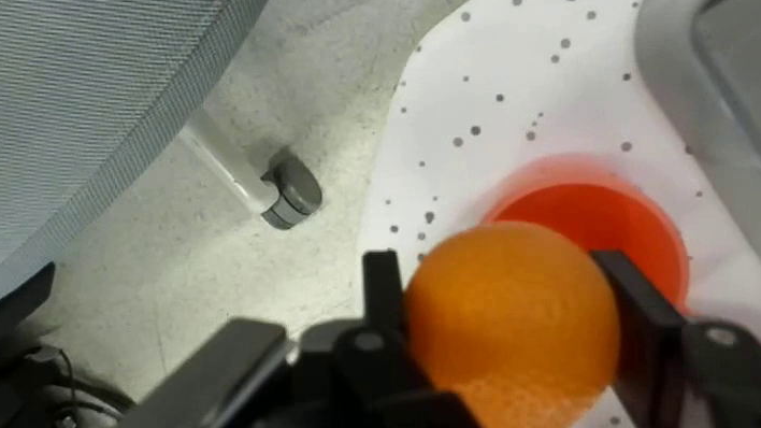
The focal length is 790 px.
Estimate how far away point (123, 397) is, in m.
1.02
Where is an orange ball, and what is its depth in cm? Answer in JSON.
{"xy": [513, 322], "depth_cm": 13.9}
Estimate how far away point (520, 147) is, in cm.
24.6
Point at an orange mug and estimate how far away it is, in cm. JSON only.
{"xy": [565, 195], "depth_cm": 22.5}
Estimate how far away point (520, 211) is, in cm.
23.1
